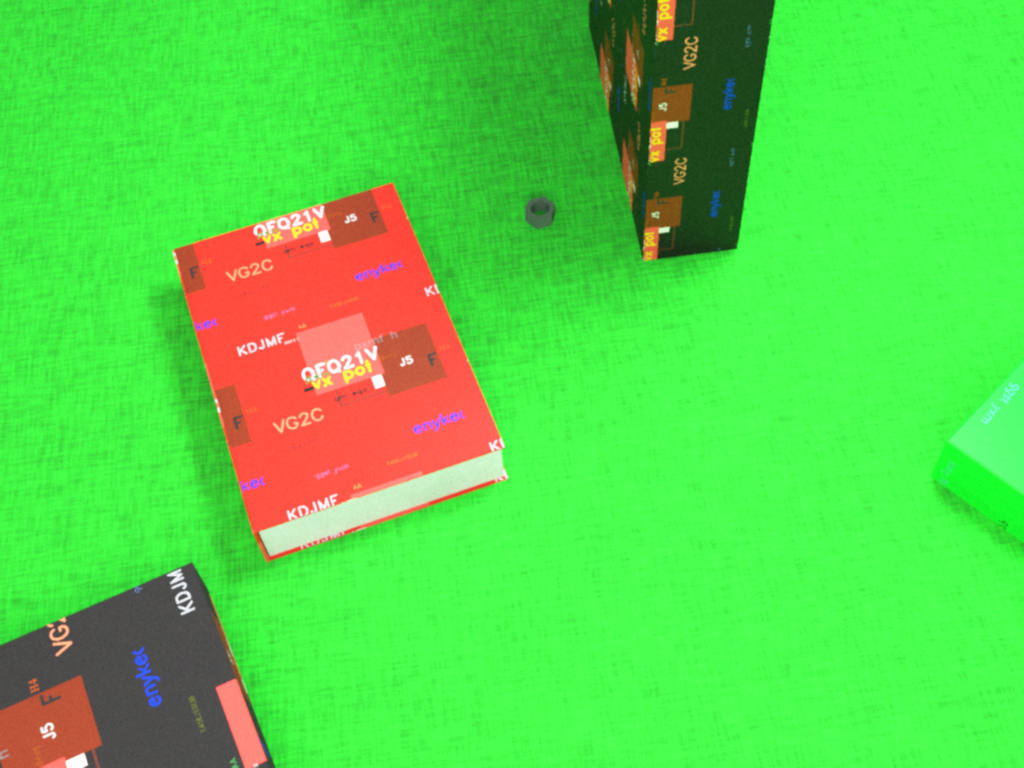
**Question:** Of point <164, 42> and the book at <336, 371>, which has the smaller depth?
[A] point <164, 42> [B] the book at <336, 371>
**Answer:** B

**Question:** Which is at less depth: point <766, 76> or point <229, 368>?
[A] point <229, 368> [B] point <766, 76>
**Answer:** A

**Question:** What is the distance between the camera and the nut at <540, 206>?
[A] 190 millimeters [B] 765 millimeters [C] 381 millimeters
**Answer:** B

